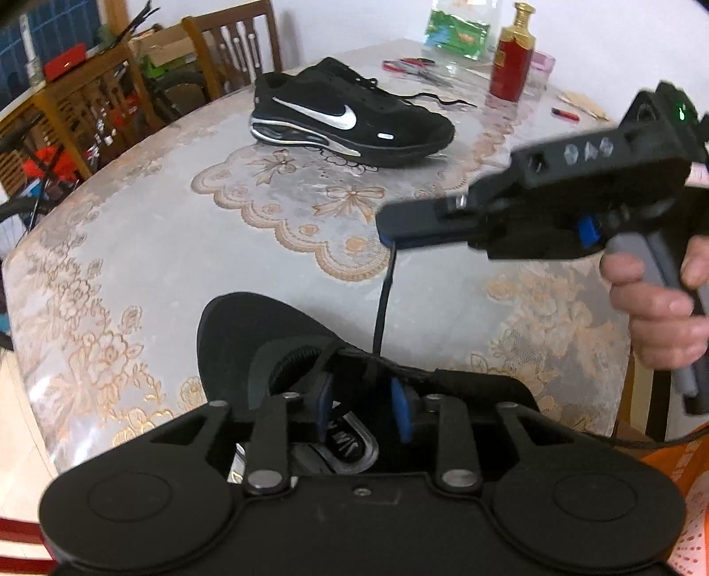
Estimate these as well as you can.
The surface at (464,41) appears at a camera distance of seventy-six centimetres.
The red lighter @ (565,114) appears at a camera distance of sixty-one centimetres.
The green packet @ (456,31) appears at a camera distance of seventy-five centimetres.
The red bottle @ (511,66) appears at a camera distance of fifty-three centimetres.
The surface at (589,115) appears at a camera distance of sixty-seven centimetres.
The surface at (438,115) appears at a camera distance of thirty-eight centimetres.
